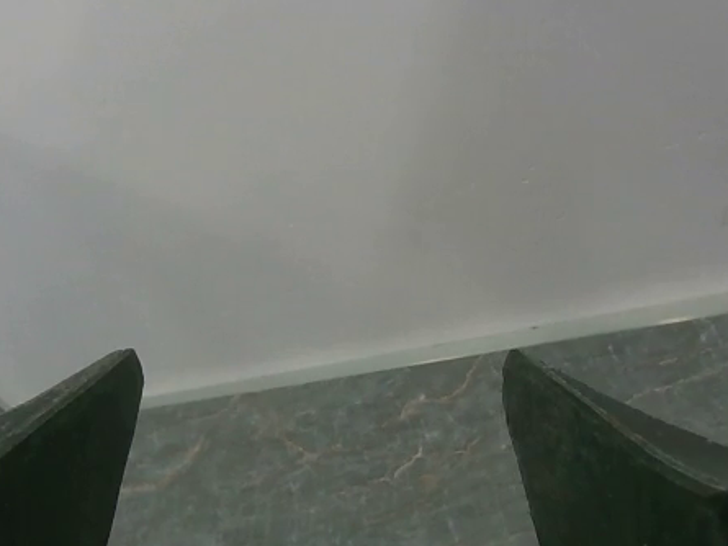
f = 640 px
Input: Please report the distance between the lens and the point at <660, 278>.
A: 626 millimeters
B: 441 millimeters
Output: A
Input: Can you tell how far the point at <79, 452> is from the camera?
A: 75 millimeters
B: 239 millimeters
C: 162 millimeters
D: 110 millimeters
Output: D
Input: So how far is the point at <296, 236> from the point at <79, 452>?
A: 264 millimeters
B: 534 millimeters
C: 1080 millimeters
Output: B
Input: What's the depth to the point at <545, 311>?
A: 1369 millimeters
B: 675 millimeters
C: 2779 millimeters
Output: B
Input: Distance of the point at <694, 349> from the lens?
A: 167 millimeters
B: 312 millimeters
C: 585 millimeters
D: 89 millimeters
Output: C
